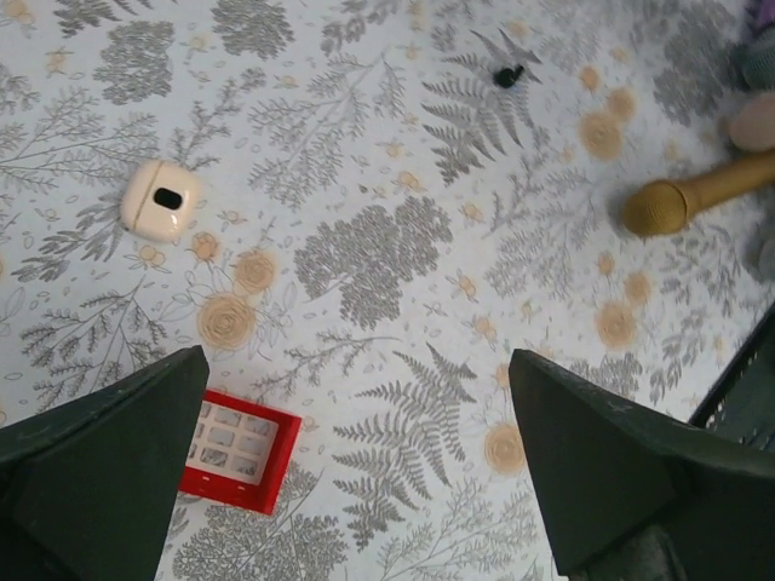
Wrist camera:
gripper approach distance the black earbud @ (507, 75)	0.35 m
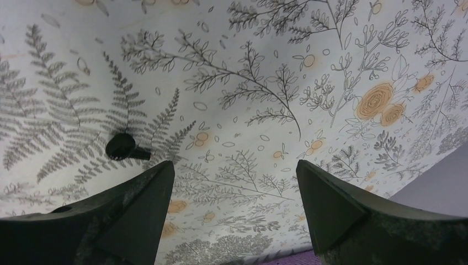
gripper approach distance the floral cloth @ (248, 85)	0.05 m
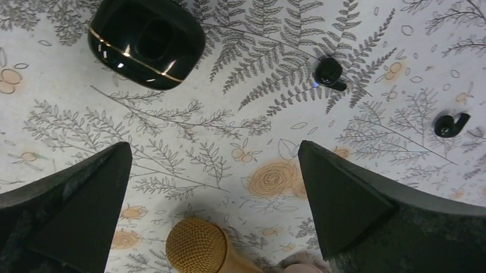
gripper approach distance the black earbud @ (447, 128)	0.06 m
